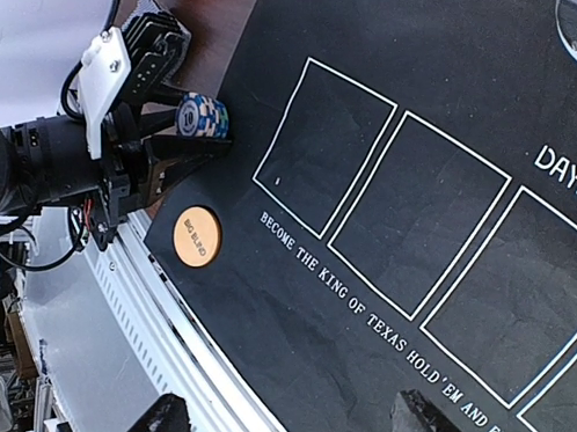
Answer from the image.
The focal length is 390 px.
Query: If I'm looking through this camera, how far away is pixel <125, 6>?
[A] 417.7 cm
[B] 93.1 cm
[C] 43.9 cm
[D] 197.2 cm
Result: C
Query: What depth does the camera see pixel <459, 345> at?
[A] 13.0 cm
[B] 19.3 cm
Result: B
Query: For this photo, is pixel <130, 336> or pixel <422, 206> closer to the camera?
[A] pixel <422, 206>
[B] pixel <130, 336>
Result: A
